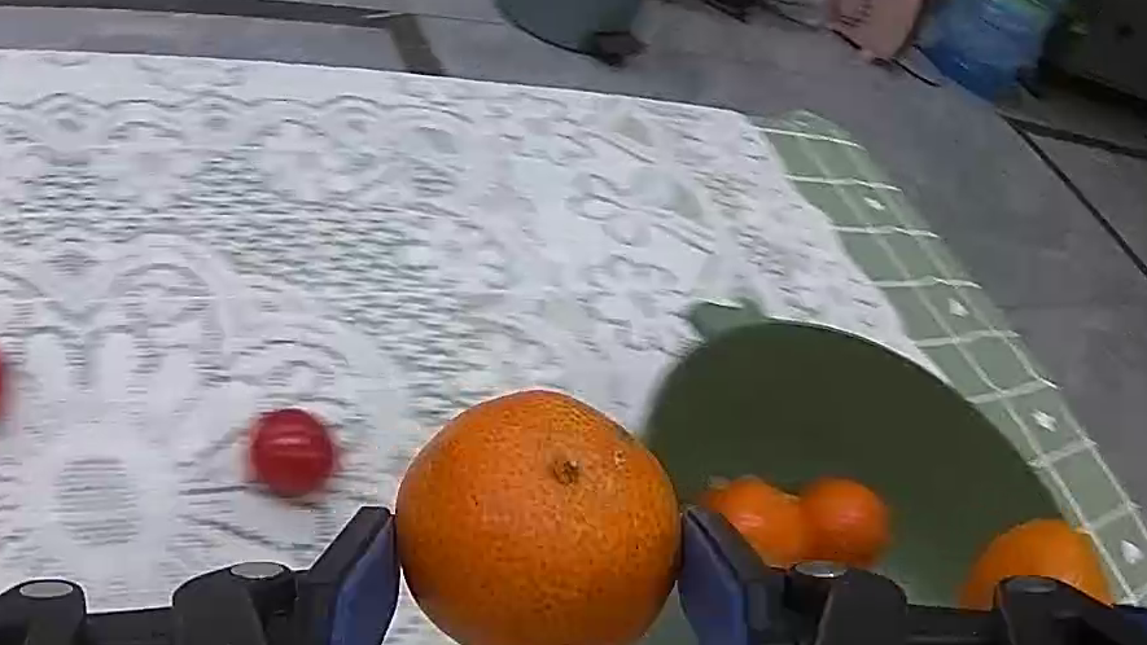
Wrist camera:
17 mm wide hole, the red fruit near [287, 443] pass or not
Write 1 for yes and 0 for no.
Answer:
0
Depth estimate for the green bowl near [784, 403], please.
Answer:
I'd say 386 mm.
